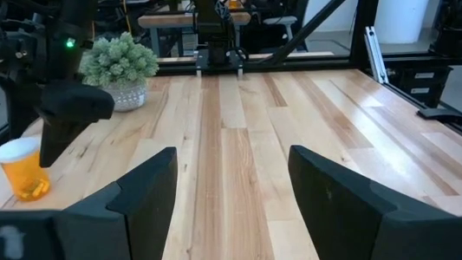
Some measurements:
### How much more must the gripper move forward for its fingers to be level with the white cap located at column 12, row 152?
189mm

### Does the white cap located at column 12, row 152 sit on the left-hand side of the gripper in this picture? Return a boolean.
true

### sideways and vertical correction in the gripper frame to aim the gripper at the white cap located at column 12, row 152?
left: 239mm; down: 100mm

